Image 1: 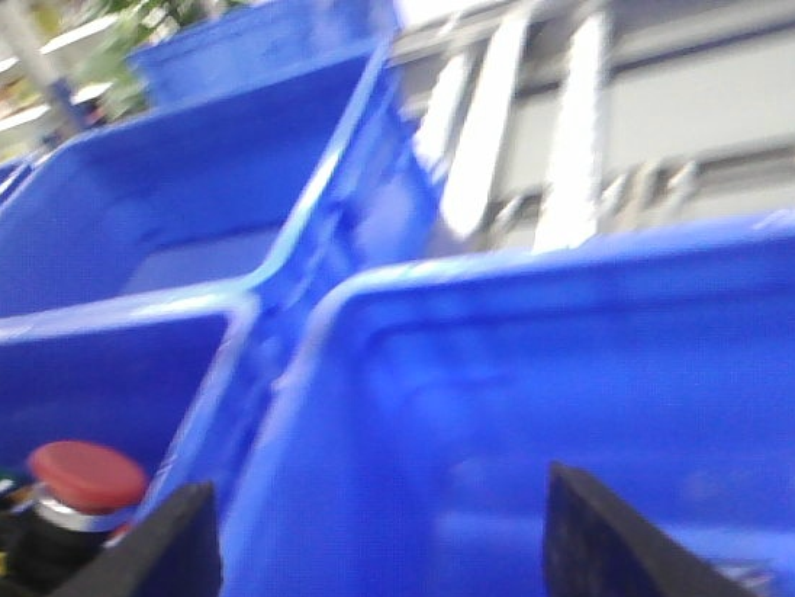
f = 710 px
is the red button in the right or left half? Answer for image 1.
left
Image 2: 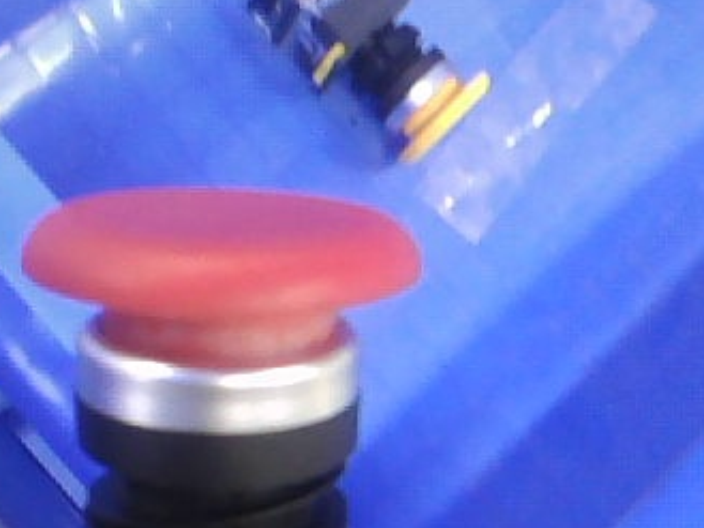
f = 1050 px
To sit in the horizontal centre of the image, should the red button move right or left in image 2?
right
